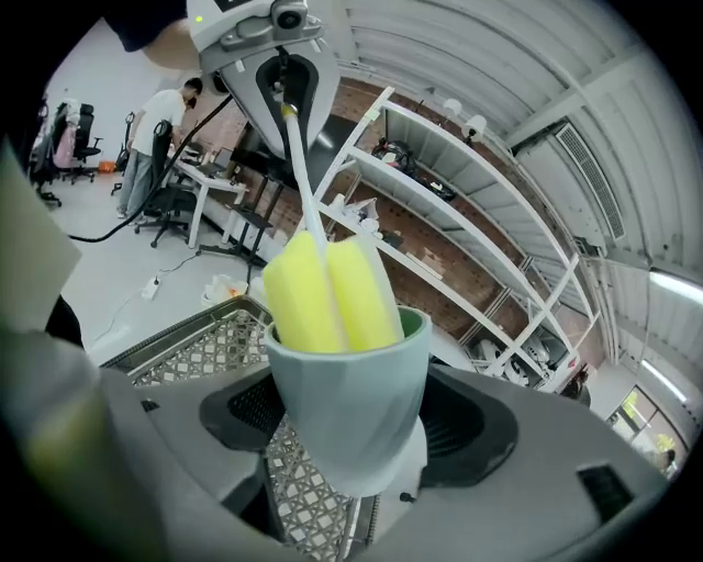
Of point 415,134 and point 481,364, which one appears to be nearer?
point 415,134

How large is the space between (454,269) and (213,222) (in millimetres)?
3143

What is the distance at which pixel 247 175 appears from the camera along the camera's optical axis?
1619mm

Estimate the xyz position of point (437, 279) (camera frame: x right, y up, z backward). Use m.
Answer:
(0.564, 0.008, -1.026)

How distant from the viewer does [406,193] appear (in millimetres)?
1140

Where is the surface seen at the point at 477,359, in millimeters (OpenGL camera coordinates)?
(1285, -813, -1377)

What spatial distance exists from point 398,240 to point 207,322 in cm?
121.5

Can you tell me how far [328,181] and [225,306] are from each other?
3.035 feet

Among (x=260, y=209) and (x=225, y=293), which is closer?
(x=225, y=293)

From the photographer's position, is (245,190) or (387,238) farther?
(245,190)

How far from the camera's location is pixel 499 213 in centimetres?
113.2

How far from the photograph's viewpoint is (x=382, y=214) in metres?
1.570

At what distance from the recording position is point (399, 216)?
154.8cm

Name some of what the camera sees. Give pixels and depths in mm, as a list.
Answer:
- pale grey-green cup (354, 398): 55 mm

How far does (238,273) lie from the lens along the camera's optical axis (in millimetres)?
1530

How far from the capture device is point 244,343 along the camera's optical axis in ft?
1.304

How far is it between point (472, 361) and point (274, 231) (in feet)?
8.451

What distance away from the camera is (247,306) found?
1.695 ft
